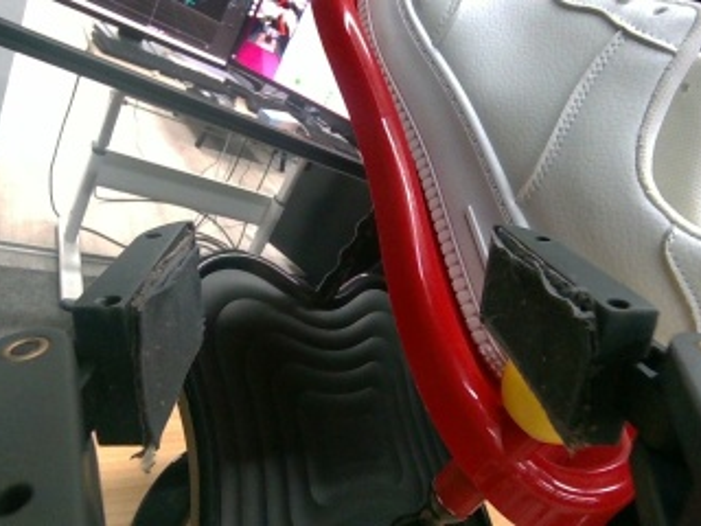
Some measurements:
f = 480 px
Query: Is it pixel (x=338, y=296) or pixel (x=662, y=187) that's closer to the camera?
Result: It looks like pixel (x=662, y=187) is nearer.
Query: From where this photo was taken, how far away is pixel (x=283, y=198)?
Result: That's 201.8cm.
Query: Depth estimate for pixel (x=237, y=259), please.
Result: That's 37.5cm.
